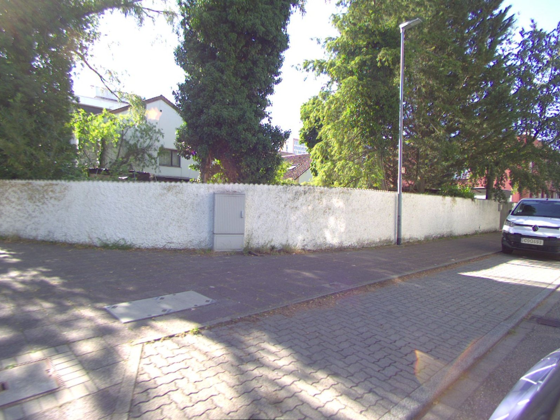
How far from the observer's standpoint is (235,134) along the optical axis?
859 centimetres

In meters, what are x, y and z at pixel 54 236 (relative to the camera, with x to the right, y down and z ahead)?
(-5.74, 0.65, 8.43)

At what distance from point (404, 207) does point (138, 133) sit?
717 inches

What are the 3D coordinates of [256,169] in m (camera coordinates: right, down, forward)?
(-0.68, -1.09, 9.62)

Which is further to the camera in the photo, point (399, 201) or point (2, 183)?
point (399, 201)

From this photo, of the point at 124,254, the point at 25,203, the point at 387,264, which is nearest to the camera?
the point at 124,254

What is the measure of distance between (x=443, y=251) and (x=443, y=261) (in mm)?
2093

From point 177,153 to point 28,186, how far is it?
13.0ft

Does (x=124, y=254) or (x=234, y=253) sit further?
(x=234, y=253)

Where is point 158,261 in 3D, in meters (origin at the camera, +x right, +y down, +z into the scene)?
(-2.43, 0.98, 6.76)

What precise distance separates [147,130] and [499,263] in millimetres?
19176

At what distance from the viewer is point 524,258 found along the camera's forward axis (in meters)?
10.8

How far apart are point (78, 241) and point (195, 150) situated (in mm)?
3786

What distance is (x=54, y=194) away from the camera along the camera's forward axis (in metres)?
8.40

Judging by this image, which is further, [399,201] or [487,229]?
[487,229]

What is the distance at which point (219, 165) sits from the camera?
10695mm

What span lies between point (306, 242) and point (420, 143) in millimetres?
9902

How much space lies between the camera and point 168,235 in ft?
27.5

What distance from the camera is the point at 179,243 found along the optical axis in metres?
8.43

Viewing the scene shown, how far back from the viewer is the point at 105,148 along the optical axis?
21.3 metres

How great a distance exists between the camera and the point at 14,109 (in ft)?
29.0

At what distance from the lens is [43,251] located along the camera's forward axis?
23.5ft

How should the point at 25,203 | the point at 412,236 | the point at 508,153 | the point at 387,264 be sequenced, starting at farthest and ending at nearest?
the point at 508,153, the point at 412,236, the point at 25,203, the point at 387,264
